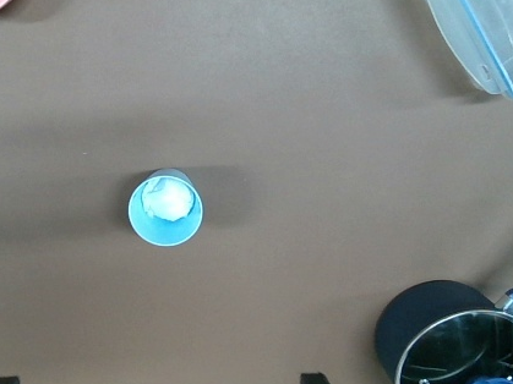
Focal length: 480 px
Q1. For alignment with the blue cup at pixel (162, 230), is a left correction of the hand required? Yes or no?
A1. yes

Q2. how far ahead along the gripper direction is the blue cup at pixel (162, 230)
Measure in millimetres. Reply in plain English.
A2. About 370 mm along the axis.

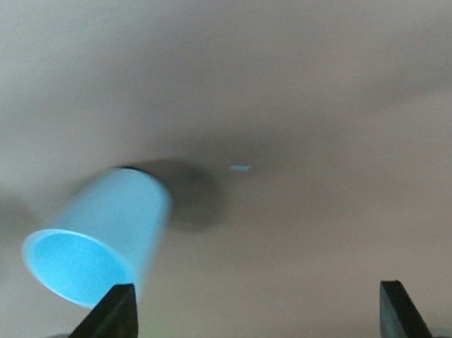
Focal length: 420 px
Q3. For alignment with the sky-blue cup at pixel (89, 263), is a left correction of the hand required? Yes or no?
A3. yes

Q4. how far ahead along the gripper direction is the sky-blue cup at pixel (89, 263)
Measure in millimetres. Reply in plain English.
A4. About 129 mm along the axis.

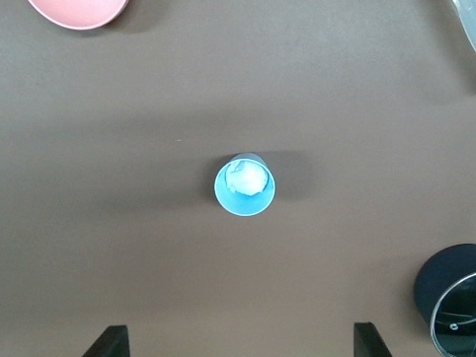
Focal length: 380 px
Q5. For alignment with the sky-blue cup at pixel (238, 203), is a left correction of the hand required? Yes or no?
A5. yes

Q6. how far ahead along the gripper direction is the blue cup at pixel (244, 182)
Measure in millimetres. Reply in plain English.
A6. About 385 mm along the axis.

